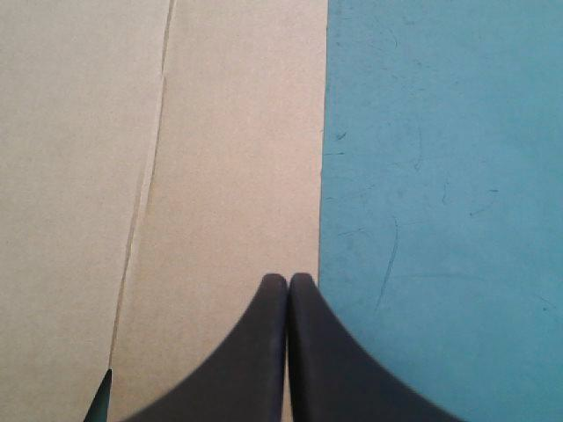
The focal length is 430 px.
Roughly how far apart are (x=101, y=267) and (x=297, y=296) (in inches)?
6.36

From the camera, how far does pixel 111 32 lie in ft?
0.907

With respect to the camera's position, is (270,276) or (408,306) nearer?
(270,276)

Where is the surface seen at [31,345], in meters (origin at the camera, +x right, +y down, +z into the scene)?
(-0.124, 0.077, 0.218)

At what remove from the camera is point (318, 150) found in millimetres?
248

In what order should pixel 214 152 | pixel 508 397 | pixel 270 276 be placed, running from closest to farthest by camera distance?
pixel 270 276 → pixel 508 397 → pixel 214 152

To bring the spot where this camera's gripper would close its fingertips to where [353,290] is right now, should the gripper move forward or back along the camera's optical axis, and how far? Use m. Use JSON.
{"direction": "forward", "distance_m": 0.101}

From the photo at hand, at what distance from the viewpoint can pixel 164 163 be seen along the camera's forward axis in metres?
0.248

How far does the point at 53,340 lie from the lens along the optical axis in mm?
218

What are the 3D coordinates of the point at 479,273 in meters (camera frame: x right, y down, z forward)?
(0.102, 0.043, 0.225)

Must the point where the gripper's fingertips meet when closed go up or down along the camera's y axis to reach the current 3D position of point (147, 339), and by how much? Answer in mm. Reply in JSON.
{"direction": "down", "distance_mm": 42}

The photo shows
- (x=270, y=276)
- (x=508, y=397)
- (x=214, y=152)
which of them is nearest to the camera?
(x=270, y=276)

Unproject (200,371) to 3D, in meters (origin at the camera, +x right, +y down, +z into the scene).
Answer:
(-0.013, 0.030, 0.074)

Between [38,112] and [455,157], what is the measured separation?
0.244 meters

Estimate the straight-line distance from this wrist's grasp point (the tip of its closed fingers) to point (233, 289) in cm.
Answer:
10.6

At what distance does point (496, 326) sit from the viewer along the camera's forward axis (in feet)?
0.709

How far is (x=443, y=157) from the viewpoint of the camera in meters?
0.246

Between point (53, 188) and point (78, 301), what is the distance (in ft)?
0.218

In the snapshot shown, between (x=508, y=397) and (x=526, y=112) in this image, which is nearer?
(x=508, y=397)

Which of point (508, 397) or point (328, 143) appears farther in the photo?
point (328, 143)

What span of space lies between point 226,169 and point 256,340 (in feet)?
0.555

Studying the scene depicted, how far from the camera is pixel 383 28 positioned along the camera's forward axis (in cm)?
27.4

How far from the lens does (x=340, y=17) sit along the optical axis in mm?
278

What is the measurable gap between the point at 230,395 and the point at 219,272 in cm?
16.4

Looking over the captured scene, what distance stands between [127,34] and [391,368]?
9.68 inches

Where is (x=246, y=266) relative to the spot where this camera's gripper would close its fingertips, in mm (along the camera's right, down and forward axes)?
(-19, 8, 105)

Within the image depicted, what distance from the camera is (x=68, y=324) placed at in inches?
8.69
